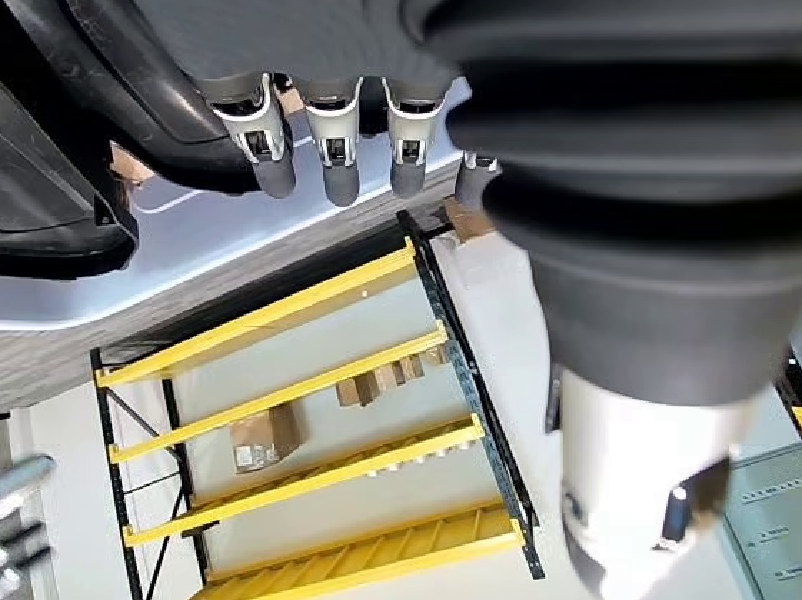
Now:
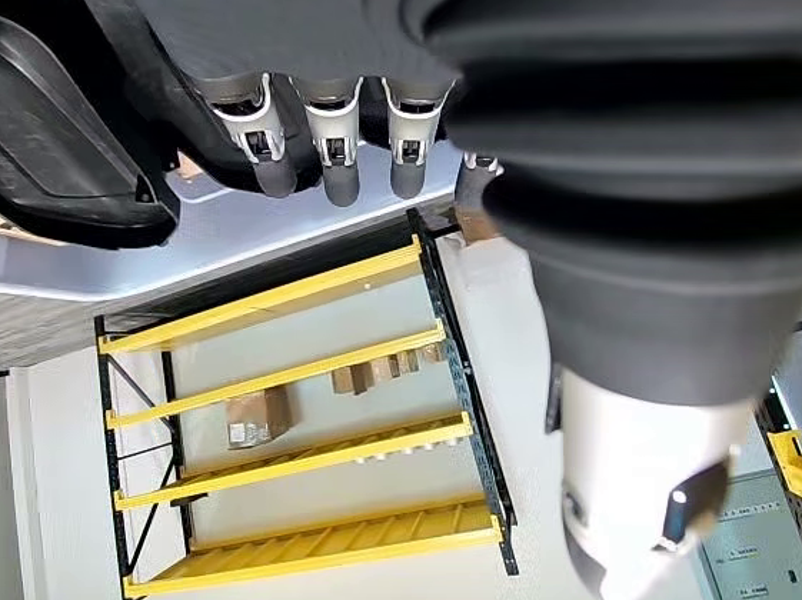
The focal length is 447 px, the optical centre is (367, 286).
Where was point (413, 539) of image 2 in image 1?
[434, 550]
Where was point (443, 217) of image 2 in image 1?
[435, 217]
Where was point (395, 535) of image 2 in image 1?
[415, 547]
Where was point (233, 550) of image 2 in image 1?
[250, 578]
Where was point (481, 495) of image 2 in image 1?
[499, 498]
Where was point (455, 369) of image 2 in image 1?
[460, 370]
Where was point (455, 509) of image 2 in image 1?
[474, 515]
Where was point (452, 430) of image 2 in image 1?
[463, 434]
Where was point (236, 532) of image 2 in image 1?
[252, 558]
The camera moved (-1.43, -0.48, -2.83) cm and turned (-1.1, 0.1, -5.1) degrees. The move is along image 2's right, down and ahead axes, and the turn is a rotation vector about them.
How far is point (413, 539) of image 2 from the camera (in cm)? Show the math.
In image 1: (434, 550)
Lens distortion: small
With the camera's turn undone = (434, 550) rotated by (1.1, -0.1, 5.1) degrees = (409, 543)
Parallax in x = 409 - 413 = -4 px, too small to triangulate
Estimated depth ≈ 124.8 cm
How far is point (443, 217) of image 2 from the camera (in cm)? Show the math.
In image 1: (435, 217)
Lens distortion: small
With the camera's turn undone = (435, 217) rotated by (1.1, -0.1, 5.1) degrees = (441, 215)
Parallax in x = 441 - 443 = -2 px, too small to triangulate
Estimated depth ≈ 182.0 cm
